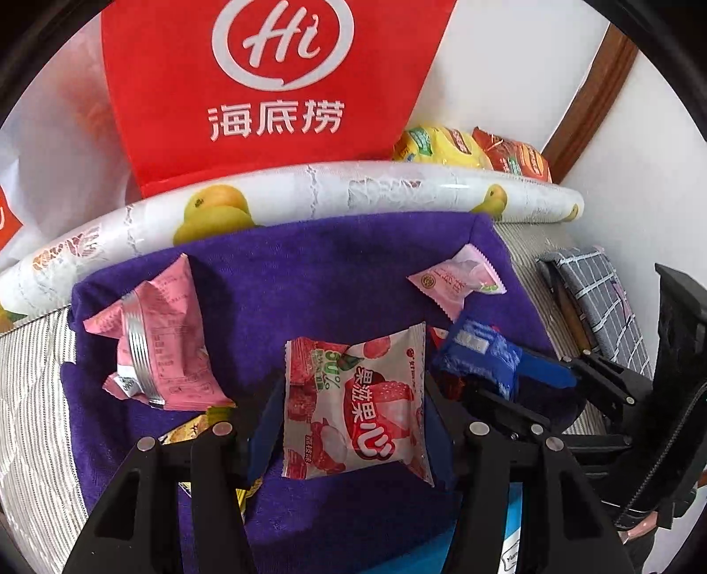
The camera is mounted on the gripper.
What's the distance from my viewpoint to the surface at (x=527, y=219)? approx. 0.292 m
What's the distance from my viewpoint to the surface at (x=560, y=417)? approx. 0.149 m
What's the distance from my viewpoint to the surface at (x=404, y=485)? approx. 0.139 m
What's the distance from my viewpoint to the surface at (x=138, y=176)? approx. 0.141 m
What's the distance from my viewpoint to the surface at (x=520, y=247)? approx. 0.291 m
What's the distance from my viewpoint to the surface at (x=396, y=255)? approx. 0.214 m
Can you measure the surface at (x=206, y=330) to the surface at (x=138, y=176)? approx. 0.133 m
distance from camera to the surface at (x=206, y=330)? approx. 0.158 m
